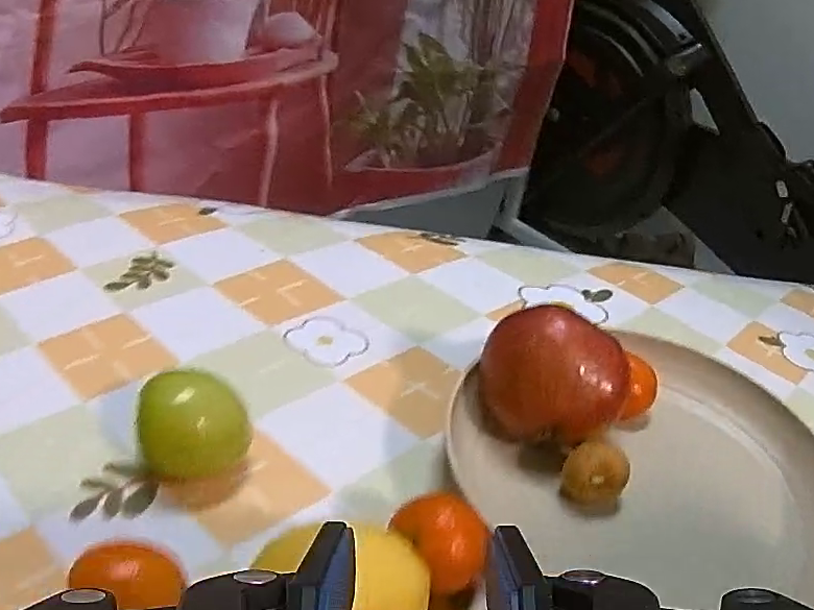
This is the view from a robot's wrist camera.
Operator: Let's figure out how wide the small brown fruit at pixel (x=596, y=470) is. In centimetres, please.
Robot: 3.0
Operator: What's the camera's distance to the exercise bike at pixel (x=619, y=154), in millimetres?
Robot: 1400
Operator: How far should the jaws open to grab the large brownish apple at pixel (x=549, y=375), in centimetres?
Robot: 6.7
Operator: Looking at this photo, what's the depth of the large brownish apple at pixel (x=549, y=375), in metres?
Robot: 0.330
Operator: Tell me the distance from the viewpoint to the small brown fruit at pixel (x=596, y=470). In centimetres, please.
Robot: 31.9
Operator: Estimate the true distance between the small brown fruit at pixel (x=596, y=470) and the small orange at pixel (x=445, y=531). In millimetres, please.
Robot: 81
